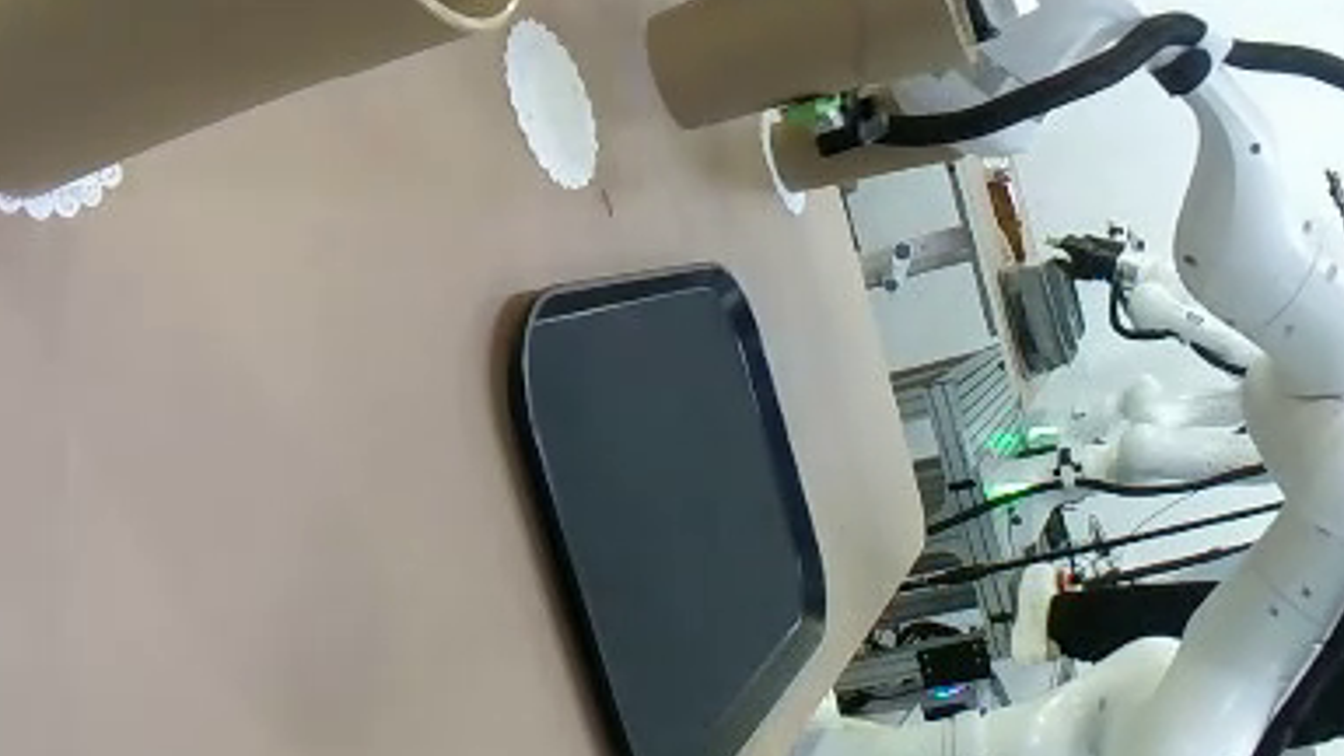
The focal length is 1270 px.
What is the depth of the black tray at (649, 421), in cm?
69.3
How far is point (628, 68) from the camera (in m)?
0.790
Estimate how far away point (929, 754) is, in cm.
109.2
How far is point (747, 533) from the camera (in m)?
0.796
